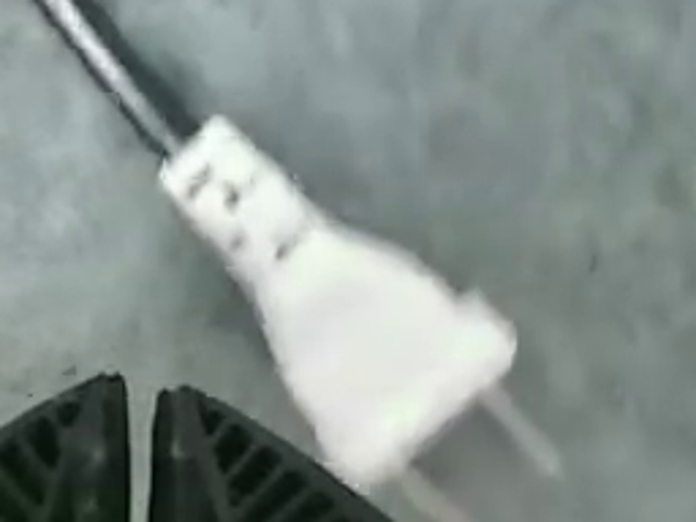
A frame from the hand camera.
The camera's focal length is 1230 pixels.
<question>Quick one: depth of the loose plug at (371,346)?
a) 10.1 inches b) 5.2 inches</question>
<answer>b</answer>
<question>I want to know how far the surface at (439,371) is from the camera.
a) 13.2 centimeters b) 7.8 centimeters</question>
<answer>a</answer>
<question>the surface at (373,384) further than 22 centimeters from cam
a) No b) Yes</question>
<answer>a</answer>
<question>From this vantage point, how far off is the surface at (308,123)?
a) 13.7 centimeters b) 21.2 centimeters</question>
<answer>a</answer>
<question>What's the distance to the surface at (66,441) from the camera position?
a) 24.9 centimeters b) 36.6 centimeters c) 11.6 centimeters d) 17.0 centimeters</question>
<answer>c</answer>
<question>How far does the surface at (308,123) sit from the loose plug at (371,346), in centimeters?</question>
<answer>2.6 centimeters</answer>
